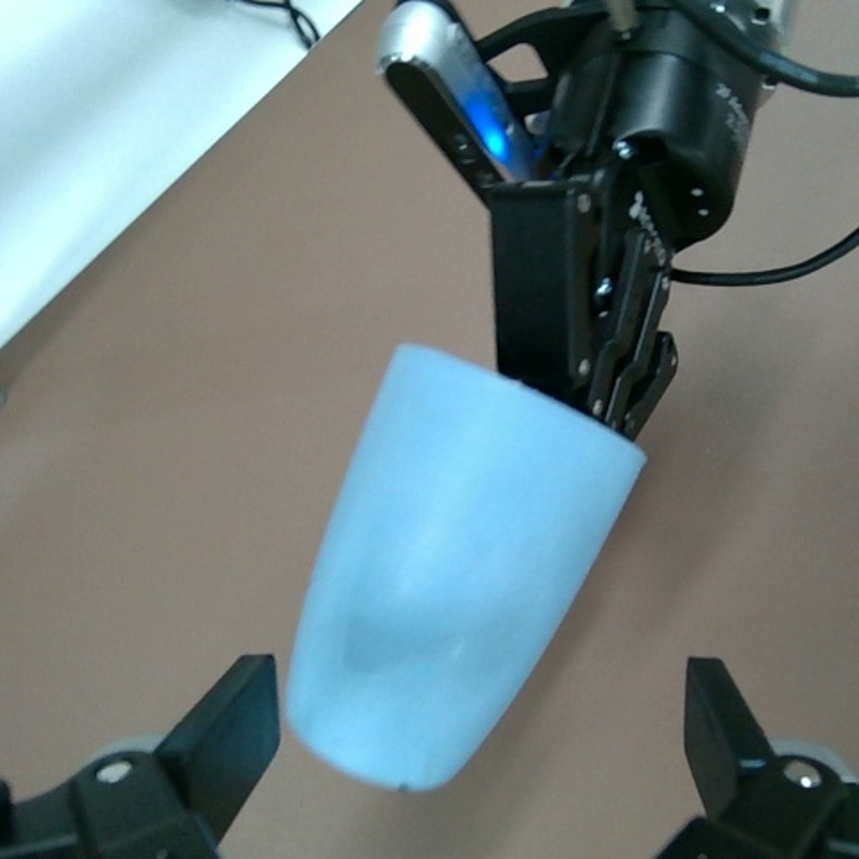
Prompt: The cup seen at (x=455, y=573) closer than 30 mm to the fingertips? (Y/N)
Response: N

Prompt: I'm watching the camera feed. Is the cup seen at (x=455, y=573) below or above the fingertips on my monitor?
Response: above

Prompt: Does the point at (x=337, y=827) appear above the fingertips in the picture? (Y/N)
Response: N

